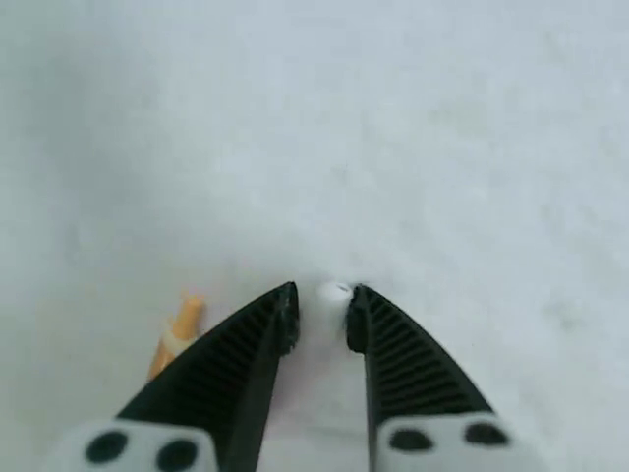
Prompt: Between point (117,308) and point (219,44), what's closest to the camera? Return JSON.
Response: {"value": "point (219,44)"}

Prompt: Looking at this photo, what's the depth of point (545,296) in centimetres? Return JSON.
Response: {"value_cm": 12.9}

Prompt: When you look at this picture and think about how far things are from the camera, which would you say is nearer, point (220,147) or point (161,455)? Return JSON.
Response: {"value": "point (161,455)"}

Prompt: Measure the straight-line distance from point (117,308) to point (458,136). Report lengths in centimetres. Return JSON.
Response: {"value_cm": 12.5}

